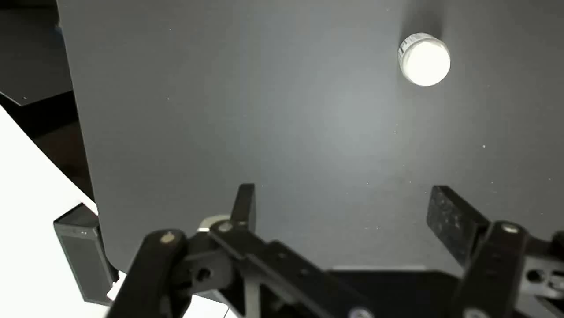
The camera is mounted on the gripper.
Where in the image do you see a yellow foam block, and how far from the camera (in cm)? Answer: yellow foam block not found
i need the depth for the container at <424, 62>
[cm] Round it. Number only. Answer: 34
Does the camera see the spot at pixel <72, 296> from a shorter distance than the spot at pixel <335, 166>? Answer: no
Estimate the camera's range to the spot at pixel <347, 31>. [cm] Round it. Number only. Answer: 44
